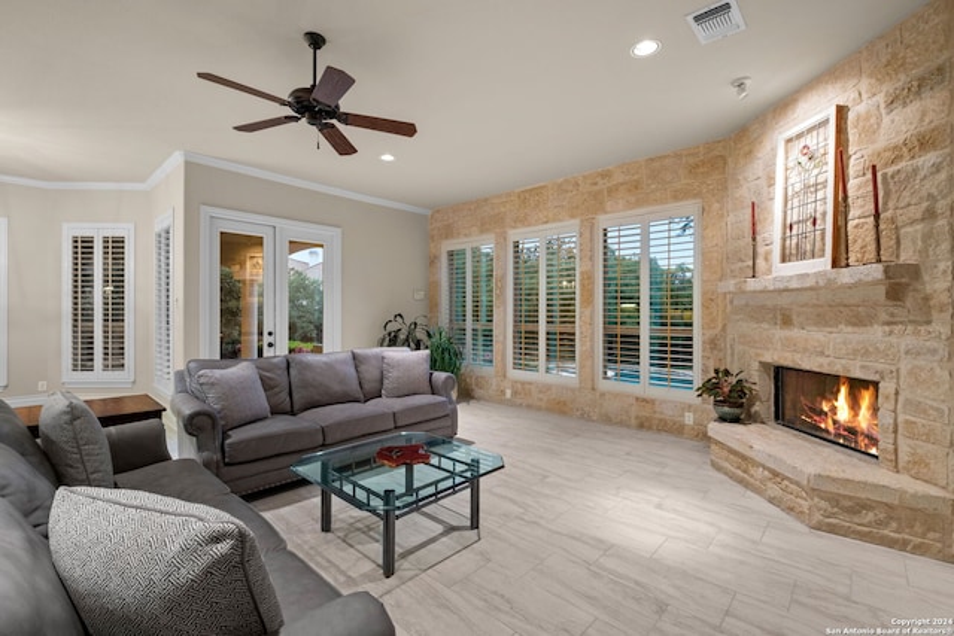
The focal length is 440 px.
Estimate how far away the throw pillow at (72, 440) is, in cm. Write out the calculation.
Opposite edges: (61, 392), (88, 486)
Actual size ~ 38.7 cm
Size in the image = sqrt((88 - 61)**2 + (486 - 392)**2) = 98 px
Depth = focal length * actual size / size in the image = 440 * 38.7 / 98 = 173.8 cm
